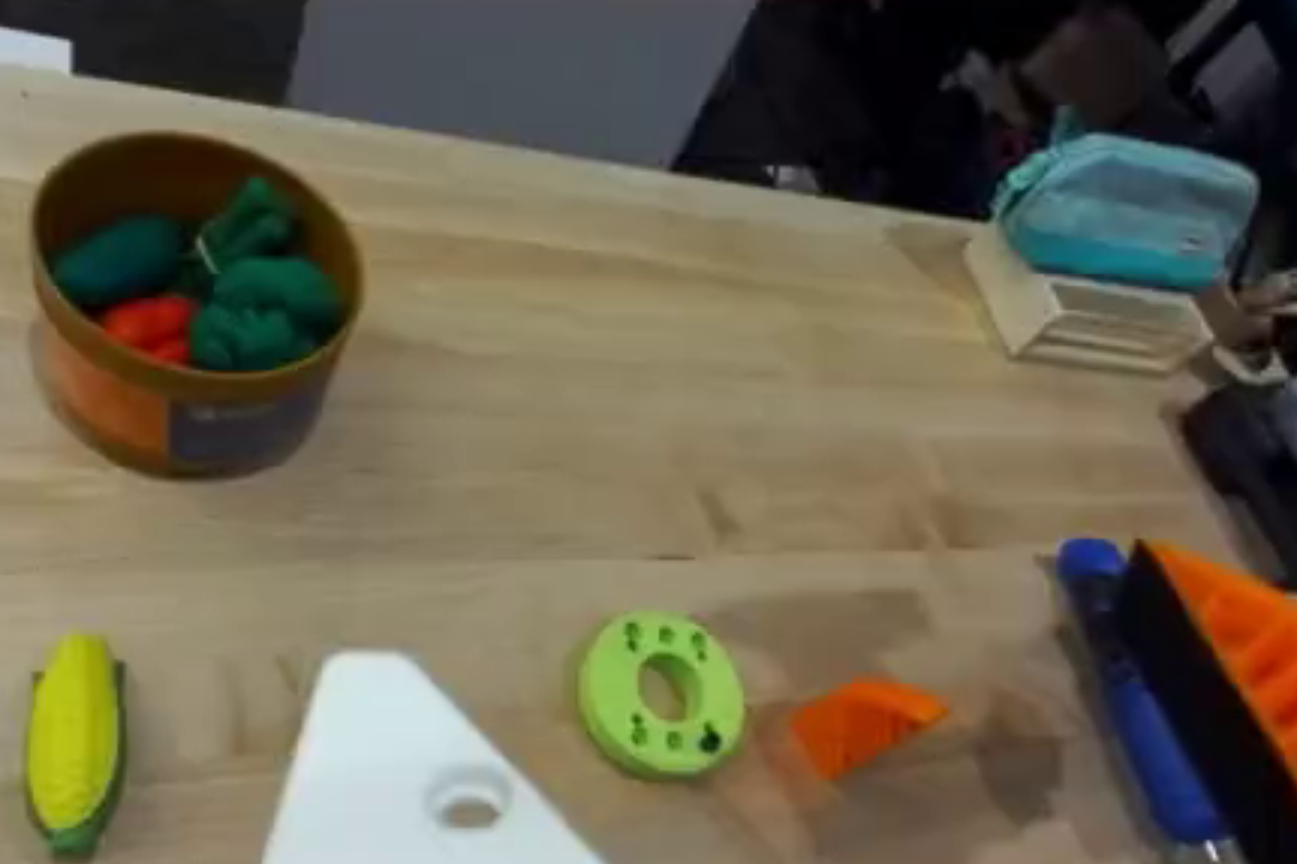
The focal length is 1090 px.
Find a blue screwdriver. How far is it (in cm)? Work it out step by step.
Position in the image: (1169, 811)
Opposite edges: (1079, 540), (1196, 844)
Size in pixels = sqrt((1196 - 1079)^2 + (844 - 540)^2) = 326 px
True size ≈ 20.2 cm
Distance from the camera = focal length * true size / size in pixels = 1090 * 20.2 / 326 = 67.5 cm
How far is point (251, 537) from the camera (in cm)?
53.1
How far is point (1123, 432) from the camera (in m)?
0.882
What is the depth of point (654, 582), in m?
0.618
